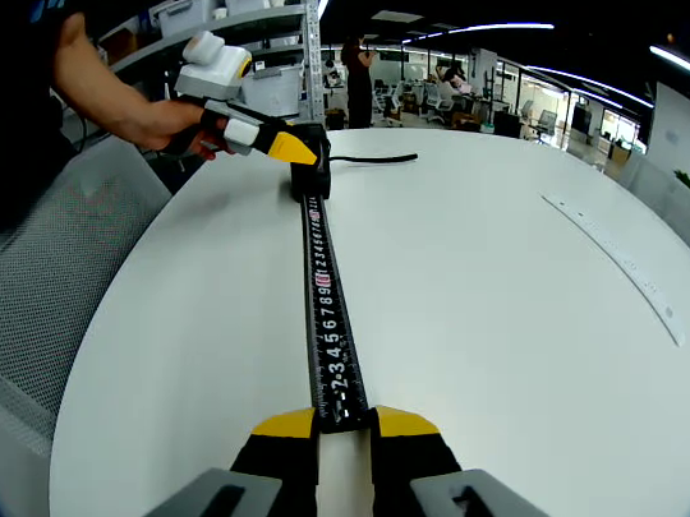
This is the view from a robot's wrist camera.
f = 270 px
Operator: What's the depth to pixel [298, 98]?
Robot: 1.123 metres.
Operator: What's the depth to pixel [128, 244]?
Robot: 0.293 metres.
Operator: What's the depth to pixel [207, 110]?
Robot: 0.220 metres.
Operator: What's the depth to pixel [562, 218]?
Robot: 0.275 metres.
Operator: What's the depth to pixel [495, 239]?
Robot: 0.234 metres.
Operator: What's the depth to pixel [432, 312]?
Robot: 0.169 metres.
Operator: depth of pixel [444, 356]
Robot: 0.142 metres.
